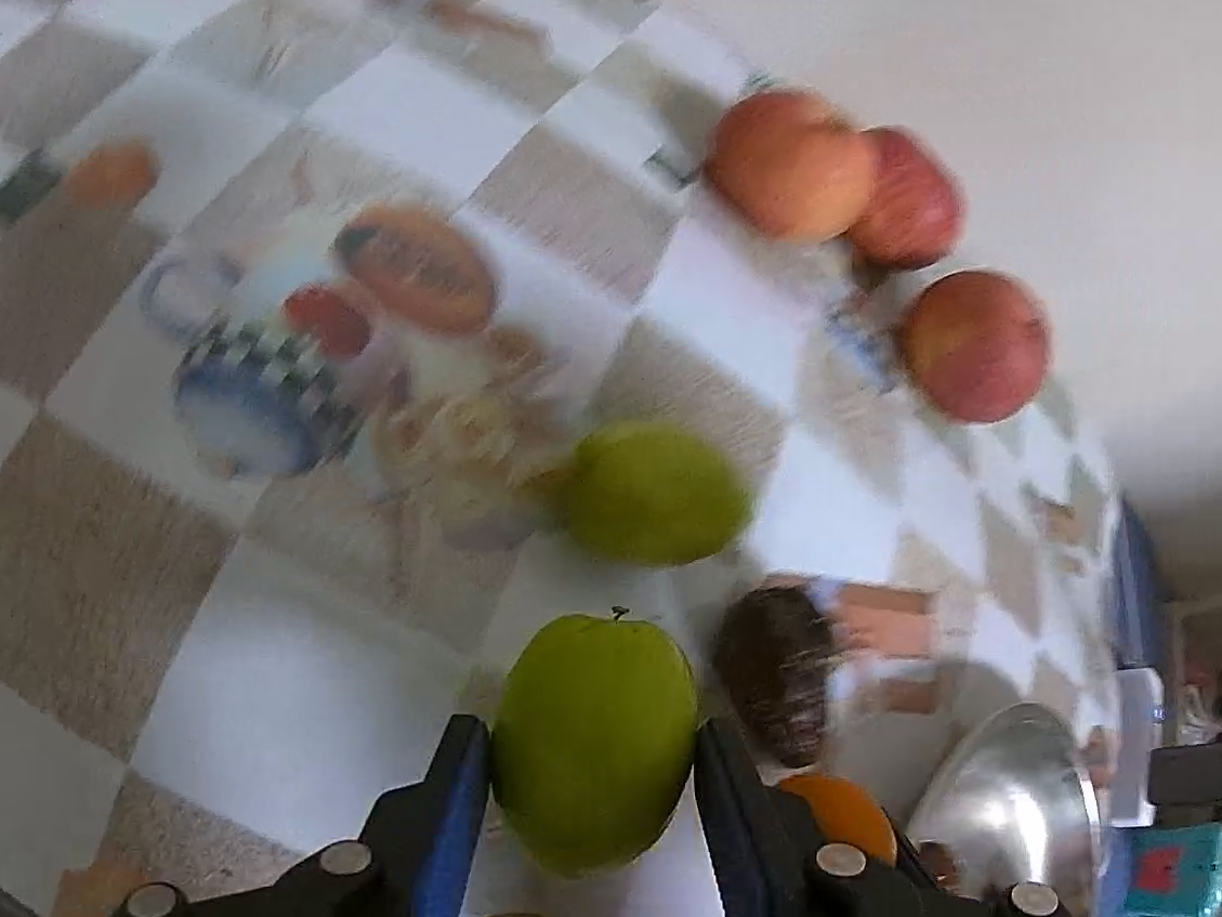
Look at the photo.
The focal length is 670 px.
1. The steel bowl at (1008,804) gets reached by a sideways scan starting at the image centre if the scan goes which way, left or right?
right
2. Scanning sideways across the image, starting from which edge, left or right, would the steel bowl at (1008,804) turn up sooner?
right
